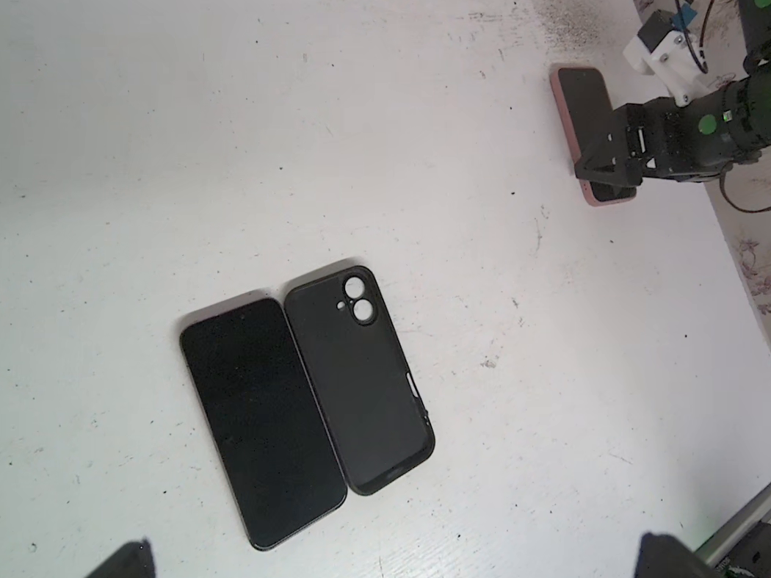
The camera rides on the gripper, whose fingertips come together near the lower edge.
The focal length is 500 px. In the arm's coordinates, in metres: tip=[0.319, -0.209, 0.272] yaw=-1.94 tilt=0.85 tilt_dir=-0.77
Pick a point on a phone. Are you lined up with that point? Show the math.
Phone: at (241, 353)
Spot straight below the gripper: (232, 483)
Gap right in the image ≈ -0.001 m
Gap up in the image ≈ 0.078 m
Image right, in the arm's axes = (cos(yaw), sin(yaw)) = (cos(-1.94), sin(-1.94)) = (-0.361, -0.933)
Image up, in the arm's axes = (-sin(yaw), cos(yaw)) = (0.933, -0.361)
Move = gap right * image right + gap up * image up = -0.001 * (-0.361, -0.933) + 0.078 * (0.933, -0.361) = (0.073, -0.027) m
New position = tip + move = (0.319, -0.209) + (0.073, -0.027) = (0.392, -0.236) m
Distance to move = sqrt(0.073^2 + (-0.027)^2) = 0.078 m
Lined up (within 0.02 m)? 0.078 >= 0.02, so no
